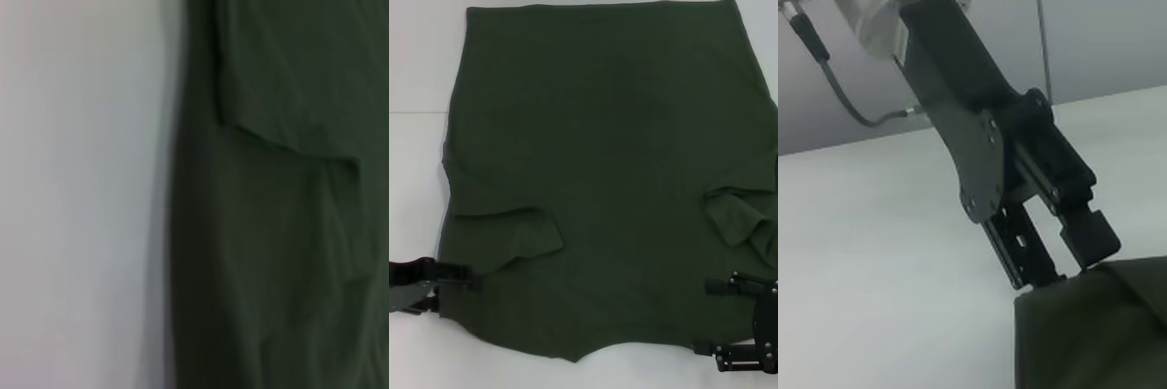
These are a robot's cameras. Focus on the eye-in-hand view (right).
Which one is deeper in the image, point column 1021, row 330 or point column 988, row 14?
Point column 988, row 14.
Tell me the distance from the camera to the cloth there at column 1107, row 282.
0.490 metres.
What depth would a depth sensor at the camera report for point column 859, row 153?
0.791 metres.
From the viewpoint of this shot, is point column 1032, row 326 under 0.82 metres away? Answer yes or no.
Yes.
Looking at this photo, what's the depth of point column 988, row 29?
0.867 metres.
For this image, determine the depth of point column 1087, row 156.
0.715 metres.
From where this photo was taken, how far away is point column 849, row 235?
0.629 metres.
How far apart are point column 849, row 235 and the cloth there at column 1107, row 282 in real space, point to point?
0.198 metres.
